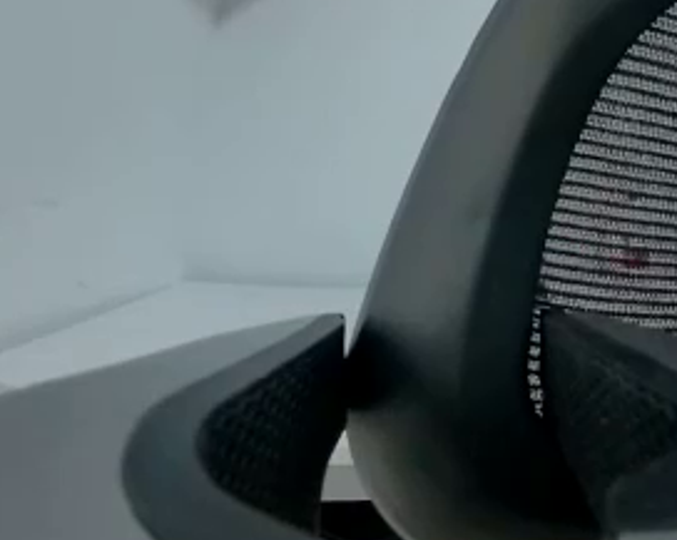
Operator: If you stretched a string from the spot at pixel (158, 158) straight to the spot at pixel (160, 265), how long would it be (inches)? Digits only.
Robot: 9.4
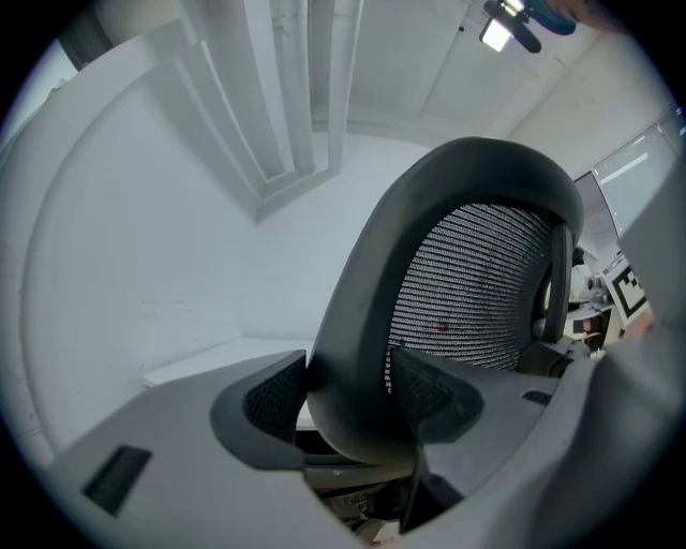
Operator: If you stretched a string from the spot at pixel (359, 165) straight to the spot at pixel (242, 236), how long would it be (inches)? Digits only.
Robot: 37.1
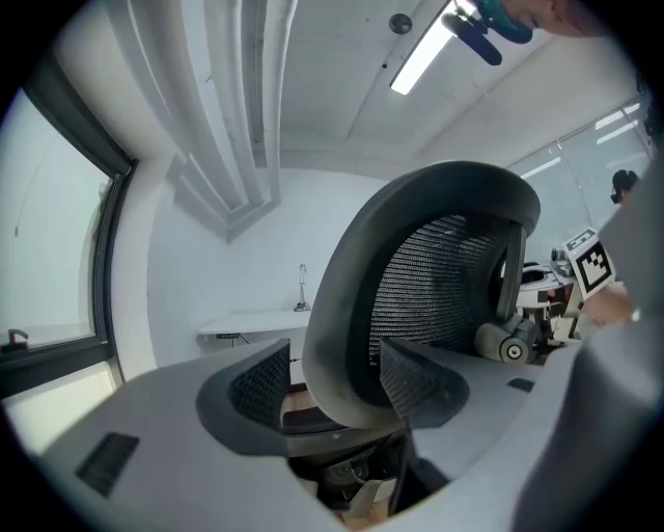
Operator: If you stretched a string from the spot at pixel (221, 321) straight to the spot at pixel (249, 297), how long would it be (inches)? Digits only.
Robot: 16.6
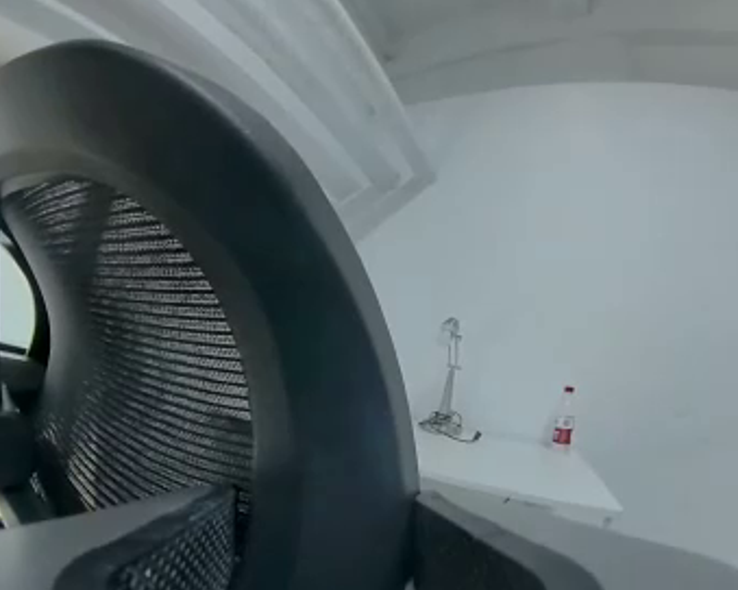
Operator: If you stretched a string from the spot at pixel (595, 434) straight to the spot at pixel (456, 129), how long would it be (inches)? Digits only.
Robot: 57.5
